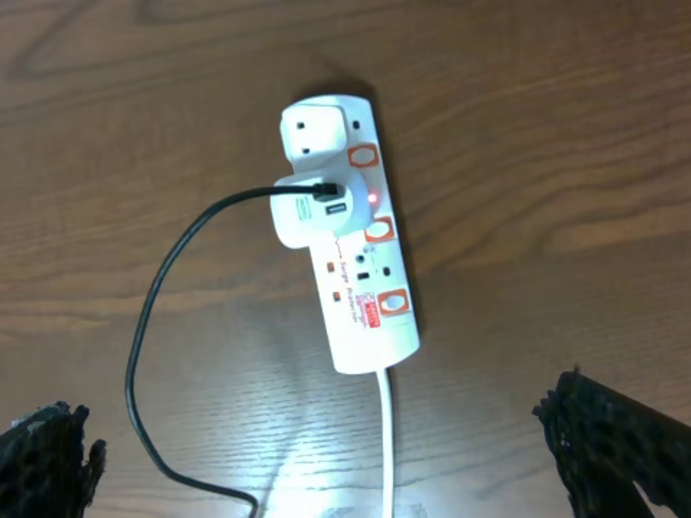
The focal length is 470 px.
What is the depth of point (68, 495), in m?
0.092
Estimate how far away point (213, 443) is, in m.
0.412
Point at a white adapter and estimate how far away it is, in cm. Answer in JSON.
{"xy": [344, 223], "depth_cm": 32.3}
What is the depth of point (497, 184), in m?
0.353
